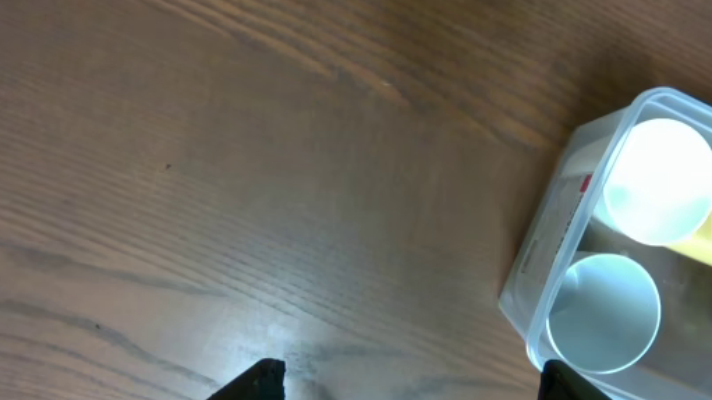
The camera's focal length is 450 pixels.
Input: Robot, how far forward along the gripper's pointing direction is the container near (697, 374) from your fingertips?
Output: 22.4 centimeters
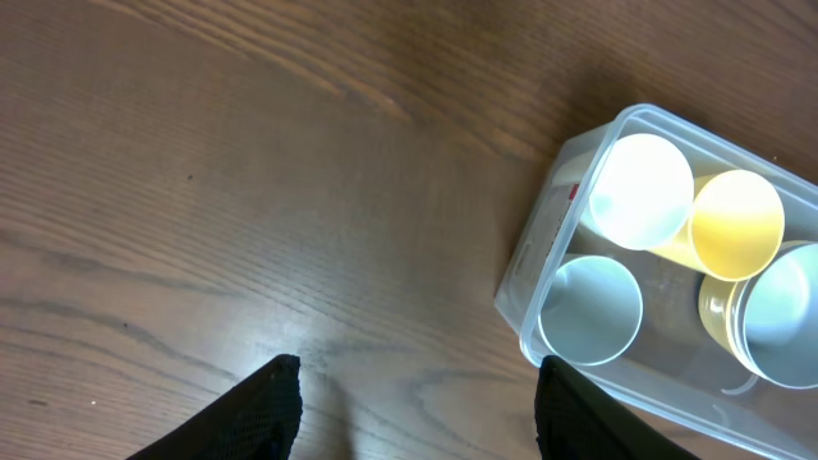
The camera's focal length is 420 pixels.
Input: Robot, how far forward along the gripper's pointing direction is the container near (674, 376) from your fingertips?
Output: 22.3 centimeters
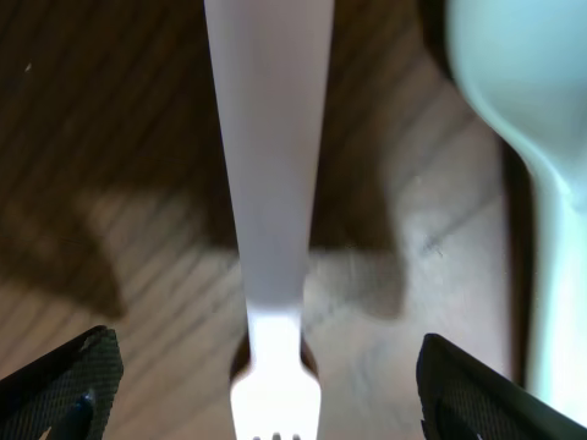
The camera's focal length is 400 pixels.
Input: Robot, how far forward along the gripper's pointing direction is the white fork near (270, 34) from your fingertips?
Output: 0.7 centimeters
